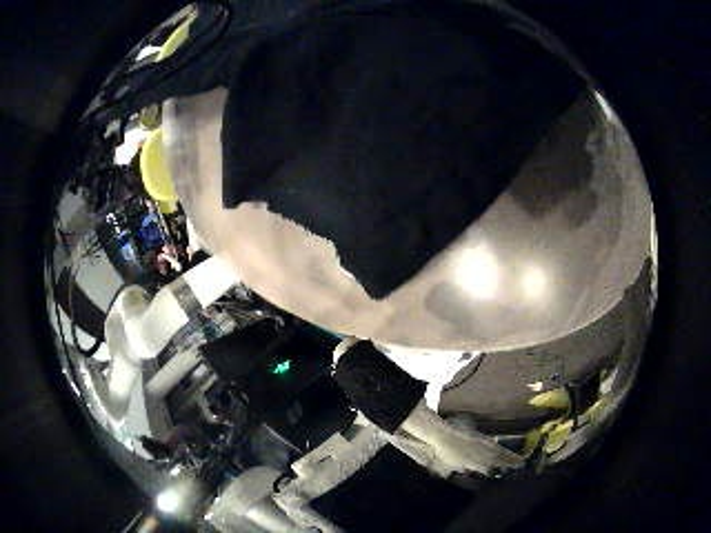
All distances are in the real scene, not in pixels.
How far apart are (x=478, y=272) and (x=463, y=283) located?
0.01 metres

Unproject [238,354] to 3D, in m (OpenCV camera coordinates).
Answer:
(-0.259, 0.214, 0.313)

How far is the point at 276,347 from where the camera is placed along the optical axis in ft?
0.90

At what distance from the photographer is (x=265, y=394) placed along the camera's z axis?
0.23m

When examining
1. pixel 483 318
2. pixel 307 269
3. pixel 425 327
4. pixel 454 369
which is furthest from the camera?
pixel 454 369

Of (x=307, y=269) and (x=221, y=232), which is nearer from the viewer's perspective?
(x=307, y=269)

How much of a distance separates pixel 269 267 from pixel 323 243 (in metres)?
0.09

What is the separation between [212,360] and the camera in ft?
0.86

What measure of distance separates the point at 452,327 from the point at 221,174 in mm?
248

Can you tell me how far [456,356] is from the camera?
0.18m

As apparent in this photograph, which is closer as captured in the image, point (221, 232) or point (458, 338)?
point (458, 338)

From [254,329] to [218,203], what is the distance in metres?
0.38

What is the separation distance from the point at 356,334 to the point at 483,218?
0.14 meters

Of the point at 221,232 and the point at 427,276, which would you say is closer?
the point at 427,276

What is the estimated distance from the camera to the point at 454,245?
74 mm

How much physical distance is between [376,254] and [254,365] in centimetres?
30.4

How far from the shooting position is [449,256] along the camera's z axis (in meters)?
0.08

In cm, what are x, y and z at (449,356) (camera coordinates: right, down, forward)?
(13.3, 12.5, 18.3)

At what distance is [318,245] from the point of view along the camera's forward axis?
0.12 m

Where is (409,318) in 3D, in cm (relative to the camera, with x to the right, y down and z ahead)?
(4.2, 3.9, 11.0)

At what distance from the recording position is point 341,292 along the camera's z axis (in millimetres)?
130

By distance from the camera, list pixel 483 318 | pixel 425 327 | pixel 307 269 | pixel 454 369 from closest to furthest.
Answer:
pixel 483 318 → pixel 425 327 → pixel 307 269 → pixel 454 369

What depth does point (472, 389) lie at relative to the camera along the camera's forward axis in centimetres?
118.1
